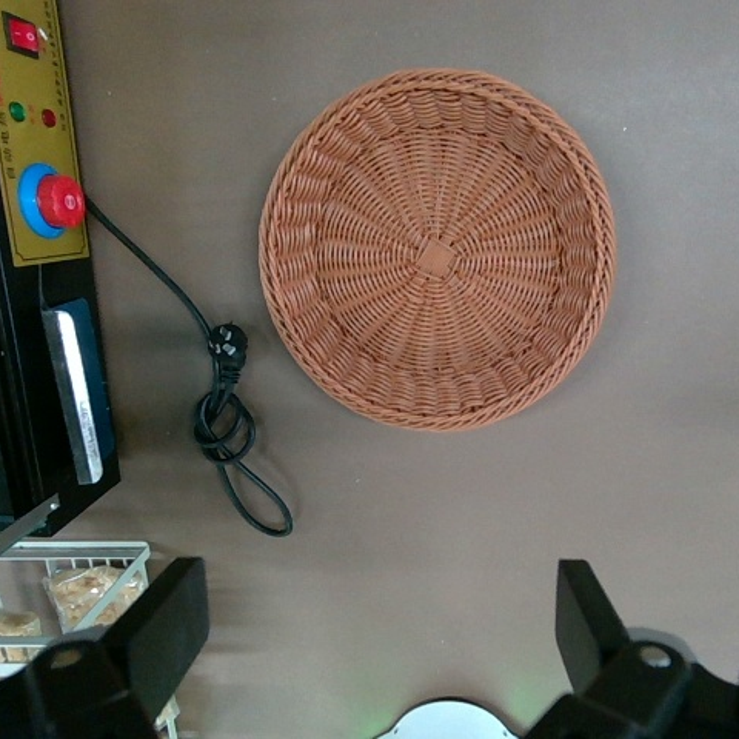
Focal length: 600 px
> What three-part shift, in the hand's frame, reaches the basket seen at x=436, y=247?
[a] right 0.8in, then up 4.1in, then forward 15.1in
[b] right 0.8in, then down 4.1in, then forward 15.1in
[a]
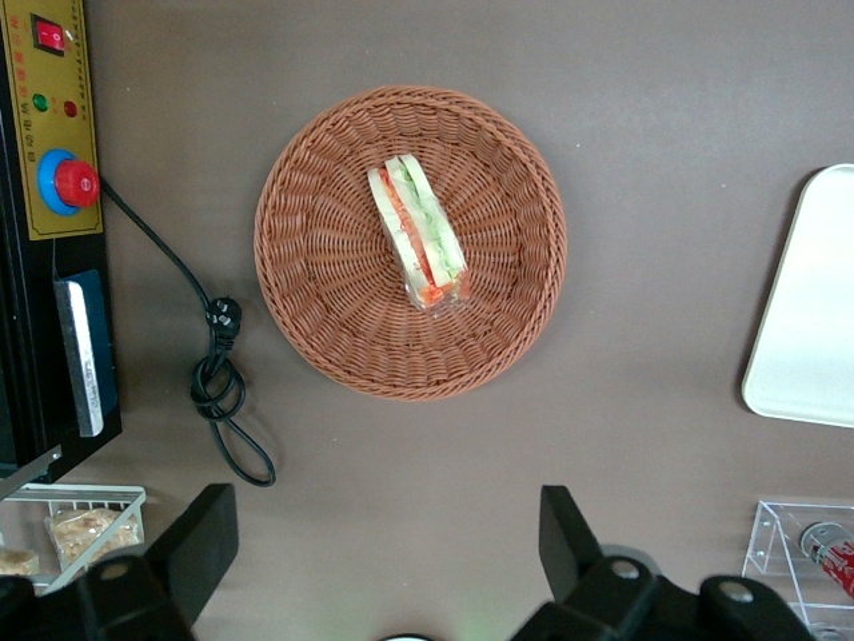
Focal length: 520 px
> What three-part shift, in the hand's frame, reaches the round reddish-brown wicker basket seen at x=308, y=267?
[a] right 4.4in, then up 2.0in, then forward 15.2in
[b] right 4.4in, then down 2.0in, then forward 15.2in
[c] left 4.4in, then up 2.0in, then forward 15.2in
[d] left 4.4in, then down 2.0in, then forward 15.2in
[c]
